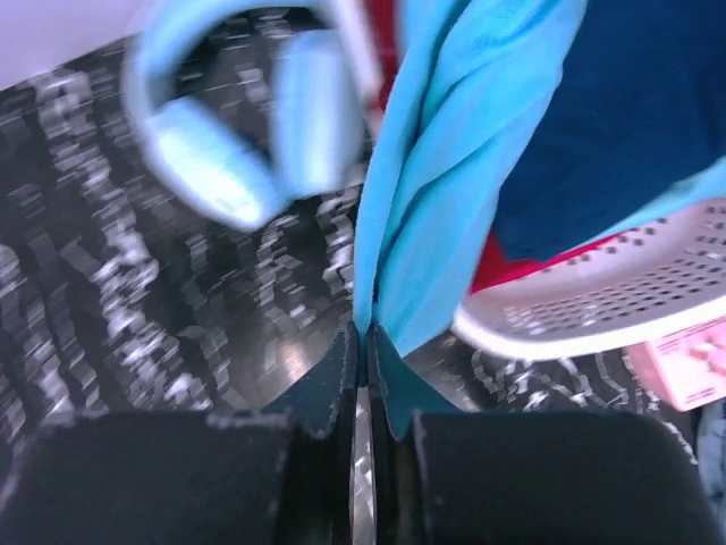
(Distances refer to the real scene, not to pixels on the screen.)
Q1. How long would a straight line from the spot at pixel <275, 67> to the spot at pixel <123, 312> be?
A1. Roughly 26.4cm.

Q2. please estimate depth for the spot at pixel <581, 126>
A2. Estimated at 28.4cm.

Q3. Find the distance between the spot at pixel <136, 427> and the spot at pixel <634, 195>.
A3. Close to 32.4cm.

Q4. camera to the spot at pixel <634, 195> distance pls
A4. Somewhere near 28.6cm.

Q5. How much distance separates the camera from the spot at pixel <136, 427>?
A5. 3.3cm or so.

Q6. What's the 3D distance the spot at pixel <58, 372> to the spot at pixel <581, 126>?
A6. About 50.1cm apart.

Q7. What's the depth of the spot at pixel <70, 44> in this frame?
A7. The camera is 38.0cm from the spot at pixel <70, 44>.

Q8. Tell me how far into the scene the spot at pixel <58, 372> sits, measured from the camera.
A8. The spot at pixel <58, 372> sits about 43.0cm away.

